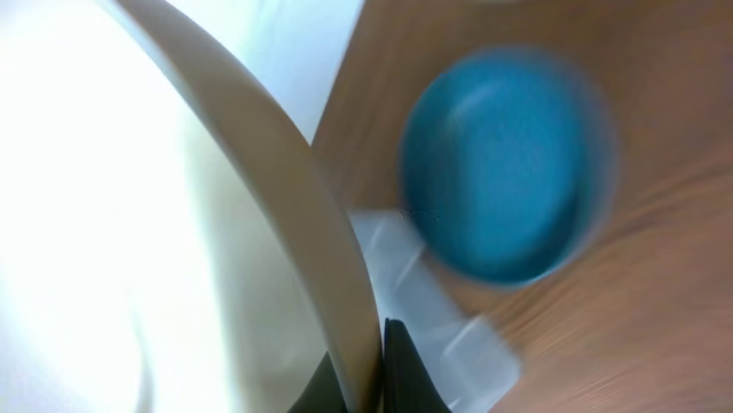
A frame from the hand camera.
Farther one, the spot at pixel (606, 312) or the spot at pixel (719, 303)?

the spot at pixel (606, 312)

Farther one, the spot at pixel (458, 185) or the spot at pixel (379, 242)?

the spot at pixel (379, 242)

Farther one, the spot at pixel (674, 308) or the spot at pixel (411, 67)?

the spot at pixel (411, 67)

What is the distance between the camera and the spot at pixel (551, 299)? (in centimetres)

33.5cm

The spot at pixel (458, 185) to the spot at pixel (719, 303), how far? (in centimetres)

22.2cm

